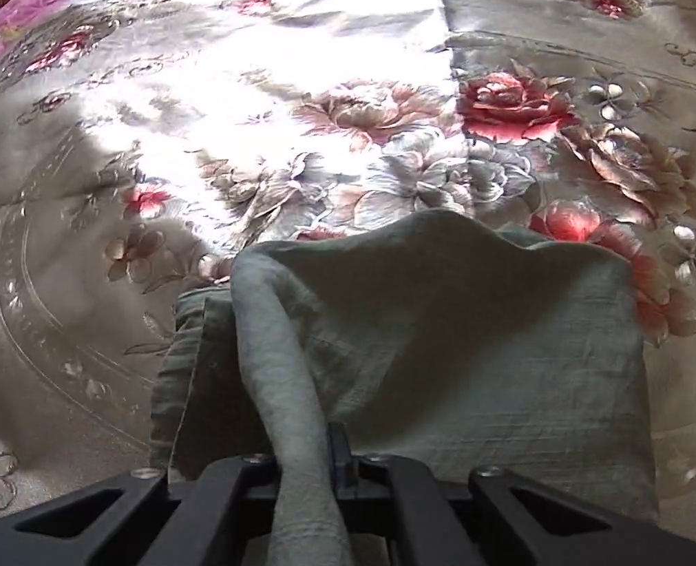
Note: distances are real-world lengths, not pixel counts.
### Give an estimate of the distance between point column 162, row 237 and point column 43, row 200. Reply in plain English.
14.4 cm

### distance camera point column 143, row 265
Reply in plain English.
29.1 cm, roughly.

### Determine the distance from point column 78, row 414 to point column 49, row 43. Reply in plain English.
About 65.3 cm apart.

### Nearer to camera: point column 43, row 200, or point column 616, row 182? Reply in plain English.
Point column 616, row 182.

### Figure out the depth difference between point column 162, row 237 and the closer point column 78, row 414
Reply in plain English.
6.2 cm behind.

### Give the depth of point column 49, row 43 relative to the camera. Reply in plain English.
The depth is 61.7 cm.

### Find the distance between point column 90, row 5 and the camera. Reply in plain English.
Point column 90, row 5 sits about 67.7 cm away.

